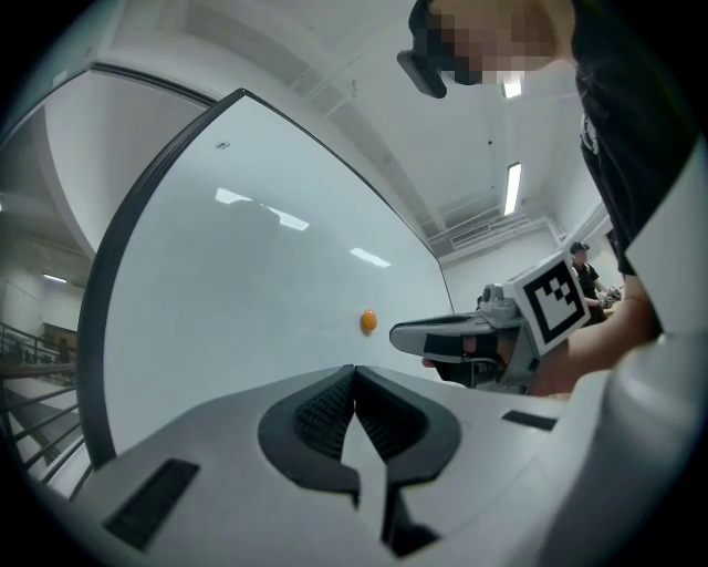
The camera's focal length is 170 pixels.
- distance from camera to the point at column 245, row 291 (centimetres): 12.3
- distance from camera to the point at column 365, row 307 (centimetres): 24.4
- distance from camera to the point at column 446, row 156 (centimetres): 191.4
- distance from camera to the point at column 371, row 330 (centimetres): 23.0
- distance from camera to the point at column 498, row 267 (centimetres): 317.8
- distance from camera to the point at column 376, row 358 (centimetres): 22.7
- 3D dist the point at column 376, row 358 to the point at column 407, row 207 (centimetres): 325.4
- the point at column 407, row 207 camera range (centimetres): 291.3
